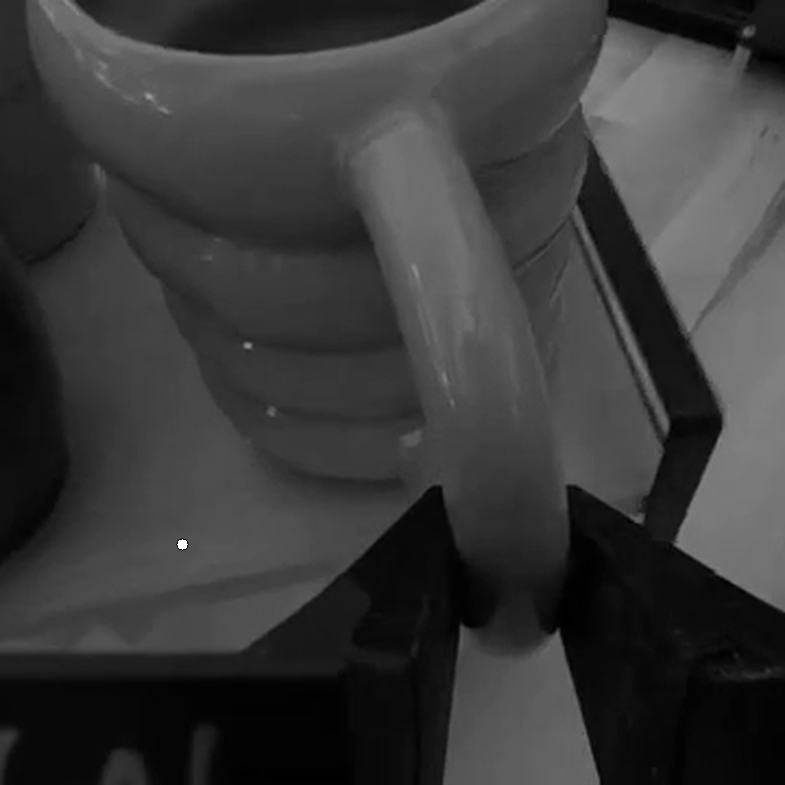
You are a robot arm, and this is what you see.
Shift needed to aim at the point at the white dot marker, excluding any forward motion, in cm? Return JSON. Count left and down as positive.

{"left_cm": 7, "down_cm": 3}

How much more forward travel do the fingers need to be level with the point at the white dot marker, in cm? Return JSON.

{"estimate_cm": 5}

